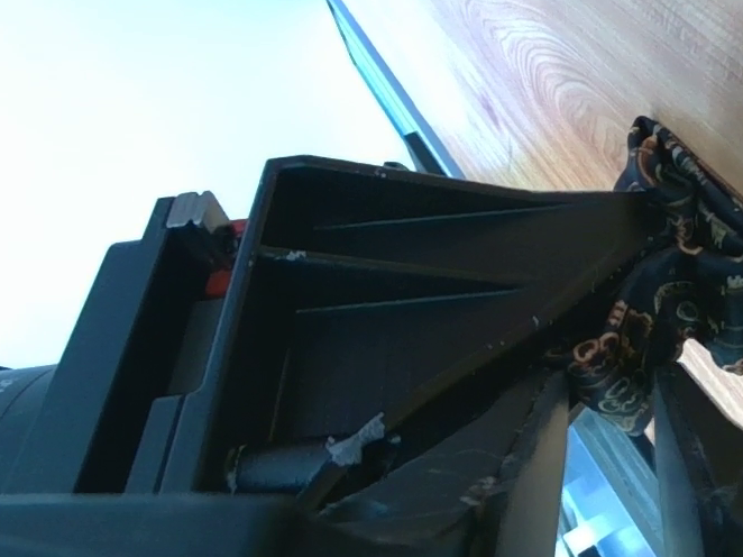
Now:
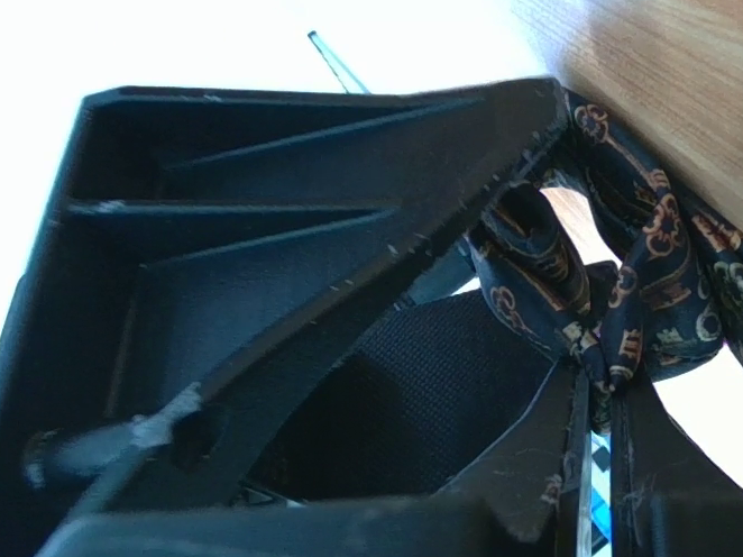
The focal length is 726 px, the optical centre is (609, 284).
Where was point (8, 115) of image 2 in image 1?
out of view
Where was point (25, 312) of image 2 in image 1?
moved
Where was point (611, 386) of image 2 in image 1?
on the gripper
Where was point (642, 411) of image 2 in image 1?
on the gripper
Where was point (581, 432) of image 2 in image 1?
on the gripper
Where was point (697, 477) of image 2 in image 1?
on the gripper
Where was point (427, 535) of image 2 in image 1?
on the gripper
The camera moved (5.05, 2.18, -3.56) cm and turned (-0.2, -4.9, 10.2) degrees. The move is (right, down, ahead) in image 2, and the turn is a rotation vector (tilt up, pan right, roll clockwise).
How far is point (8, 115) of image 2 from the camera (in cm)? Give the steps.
Match in image 1: out of view, so can't triangulate
Depth: about 61.3 cm
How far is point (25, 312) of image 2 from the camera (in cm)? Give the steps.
Match in image 1: it moved, so can't triangulate
Depth: about 9.9 cm
